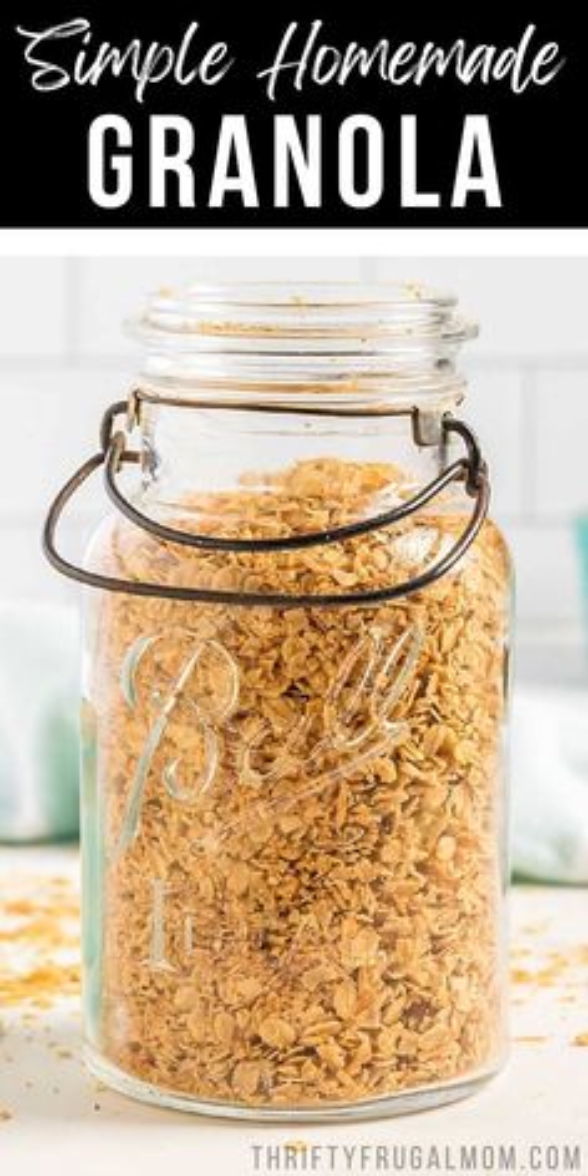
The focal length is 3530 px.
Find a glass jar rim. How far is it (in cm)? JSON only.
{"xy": [300, 317], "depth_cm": 83.1}
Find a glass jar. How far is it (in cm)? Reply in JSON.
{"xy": [292, 711], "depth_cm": 81.1}
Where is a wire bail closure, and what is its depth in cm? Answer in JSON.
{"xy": [312, 539], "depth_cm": 80.7}
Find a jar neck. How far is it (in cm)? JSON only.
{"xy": [275, 447], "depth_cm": 83.7}
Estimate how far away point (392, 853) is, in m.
0.819
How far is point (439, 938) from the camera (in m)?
0.831
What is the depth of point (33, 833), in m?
1.095
